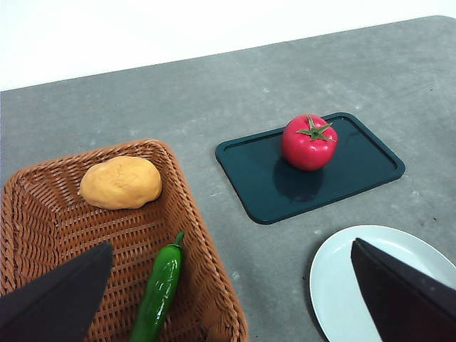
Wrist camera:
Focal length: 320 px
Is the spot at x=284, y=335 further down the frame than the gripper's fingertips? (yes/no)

yes

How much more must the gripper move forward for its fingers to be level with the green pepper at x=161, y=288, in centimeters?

~16cm

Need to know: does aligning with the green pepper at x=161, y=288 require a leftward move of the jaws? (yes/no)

yes

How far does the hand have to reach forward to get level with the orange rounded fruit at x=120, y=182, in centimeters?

~25cm

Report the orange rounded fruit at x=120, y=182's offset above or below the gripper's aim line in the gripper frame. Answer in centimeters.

8cm down

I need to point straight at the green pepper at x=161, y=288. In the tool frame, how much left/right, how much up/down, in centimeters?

7cm left and 15cm down

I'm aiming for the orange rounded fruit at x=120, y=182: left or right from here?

left

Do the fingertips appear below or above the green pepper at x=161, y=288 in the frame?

above

